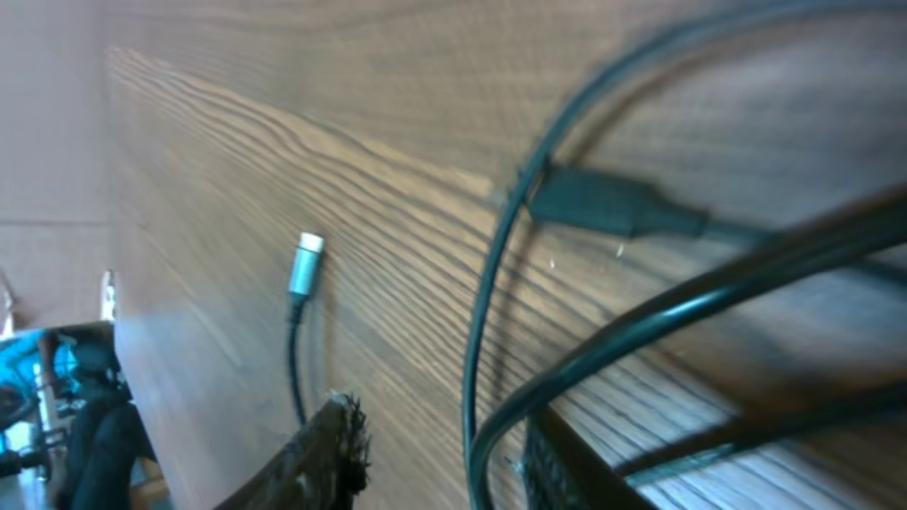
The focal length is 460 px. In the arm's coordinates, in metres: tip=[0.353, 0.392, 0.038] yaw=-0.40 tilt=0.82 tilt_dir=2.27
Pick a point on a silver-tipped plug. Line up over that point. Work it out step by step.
Silver-tipped plug: at (306, 265)
Where the gripper would land: (556, 371)
Offset right in the picture: about -0.132 m
Offset up in the picture: about 0.018 m
Picture right, in the arm's axes = (cos(yaw), sin(yaw)) = (cos(-0.40), sin(-0.40)) = (0.921, -0.389)
Picture up, in the arm's axes = (-sin(yaw), cos(yaw)) = (0.389, 0.921)
Move = offset right * picture right + offset up * picture up = -0.132 * (0.921, -0.389) + 0.018 * (0.389, 0.921) = (-0.115, 0.068) m
Goal = tip + move = (0.353, 0.392) + (-0.115, 0.068) = (0.238, 0.460) m
Length of the move = sqrt((-0.115)^2 + 0.068^2) = 0.134 m
Lined up to begin with (within 0.02 m)? 0.134 >= 0.02, so no
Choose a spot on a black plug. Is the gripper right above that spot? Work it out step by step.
Black plug: at (610, 208)
Where the gripper would land: (556, 371)
Offset right in the picture: about 0.014 m
Offset up in the picture: about 0.044 m
Picture right, in the arm's axes = (cos(yaw), sin(yaw)) = (cos(-0.40), sin(-0.40)) = (0.921, -0.389)
Picture up, in the arm's axes = (-sin(yaw), cos(yaw)) = (0.389, 0.921)
Move = offset right * picture right + offset up * picture up = 0.014 * (0.921, -0.389) + 0.044 * (0.389, 0.921) = (0.030, 0.035) m
Goal = tip + move = (0.353, 0.392) + (0.030, 0.035) = (0.383, 0.427) m
Length of the move = sqrt(0.030^2 + 0.035^2) = 0.046 m
Lined up (within 0.02 m)? 0.046 >= 0.02, so no
